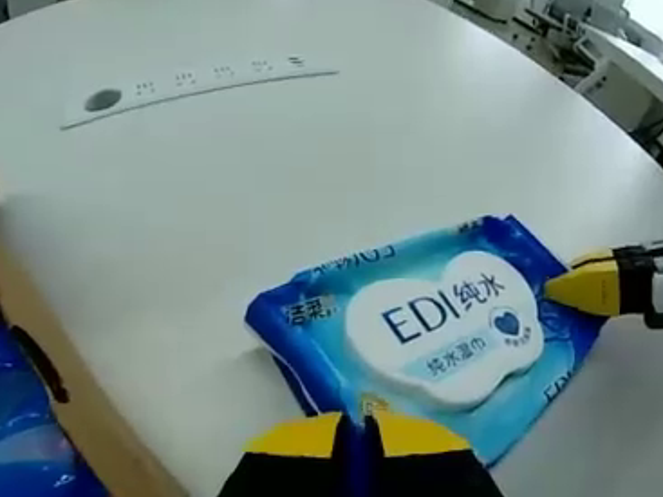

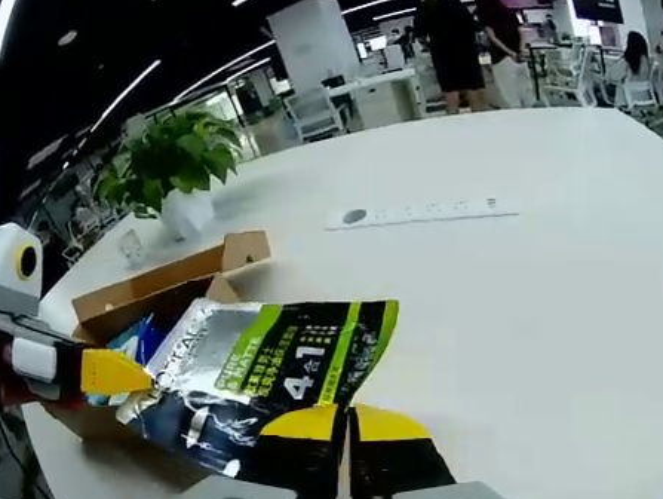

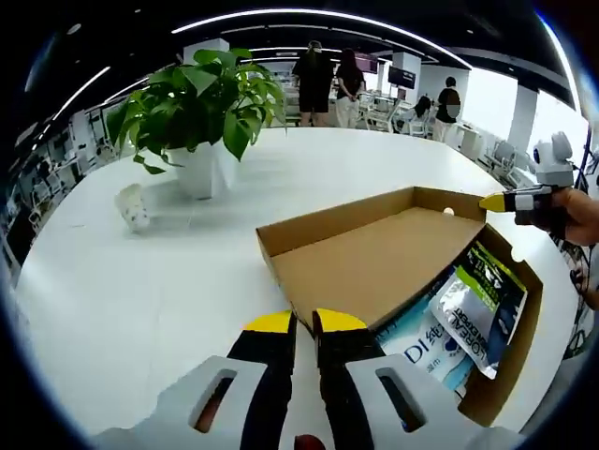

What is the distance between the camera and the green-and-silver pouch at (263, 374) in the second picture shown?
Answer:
Approximately 15.4 cm
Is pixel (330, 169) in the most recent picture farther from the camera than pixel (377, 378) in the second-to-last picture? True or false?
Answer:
True
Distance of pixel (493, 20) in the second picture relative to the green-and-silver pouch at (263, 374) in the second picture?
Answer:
Approximately 281.8 cm
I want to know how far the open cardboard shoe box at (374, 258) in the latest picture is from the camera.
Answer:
Approximately 20.7 cm
